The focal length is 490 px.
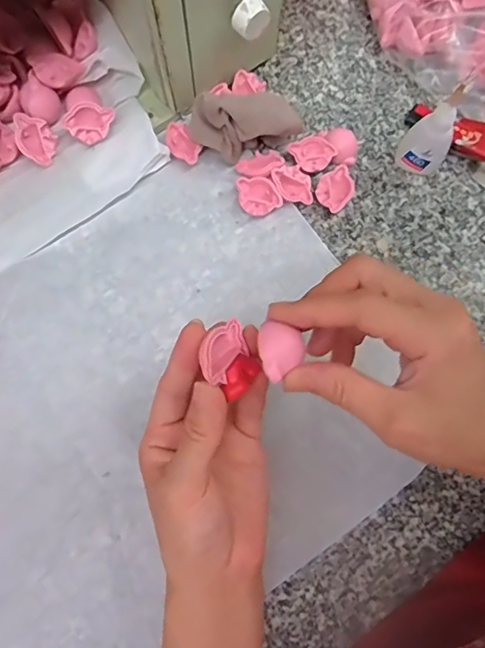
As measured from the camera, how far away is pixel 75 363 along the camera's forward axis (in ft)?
1.159

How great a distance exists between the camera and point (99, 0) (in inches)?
14.21

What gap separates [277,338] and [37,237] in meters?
0.240

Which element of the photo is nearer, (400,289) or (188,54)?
(400,289)

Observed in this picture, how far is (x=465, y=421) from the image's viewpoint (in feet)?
0.687

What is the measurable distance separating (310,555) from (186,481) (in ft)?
0.484

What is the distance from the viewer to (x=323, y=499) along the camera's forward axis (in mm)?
339

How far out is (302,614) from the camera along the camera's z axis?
12.70 inches

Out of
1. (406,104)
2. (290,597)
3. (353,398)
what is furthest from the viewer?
(406,104)

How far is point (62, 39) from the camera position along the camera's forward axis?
1.166 ft

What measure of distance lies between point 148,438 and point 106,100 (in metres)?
0.272

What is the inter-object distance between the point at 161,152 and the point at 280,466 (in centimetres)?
25.2

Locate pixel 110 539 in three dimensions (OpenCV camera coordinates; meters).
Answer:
(-0.089, 0.145, 0.327)

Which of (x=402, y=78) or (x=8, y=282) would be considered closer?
(x=8, y=282)

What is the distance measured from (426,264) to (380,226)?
4.7 cm

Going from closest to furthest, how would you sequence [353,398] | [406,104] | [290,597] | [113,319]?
[353,398]
[290,597]
[113,319]
[406,104]

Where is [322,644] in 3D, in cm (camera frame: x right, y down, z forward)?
(5.3, 21.1, 32.0)

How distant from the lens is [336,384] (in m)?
0.222

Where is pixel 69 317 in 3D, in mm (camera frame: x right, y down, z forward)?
(-129, -5, 361)

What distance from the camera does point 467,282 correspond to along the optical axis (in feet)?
1.242

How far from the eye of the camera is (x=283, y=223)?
386 millimetres

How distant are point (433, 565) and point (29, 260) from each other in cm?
36.4

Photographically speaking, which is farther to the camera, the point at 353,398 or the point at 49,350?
the point at 49,350
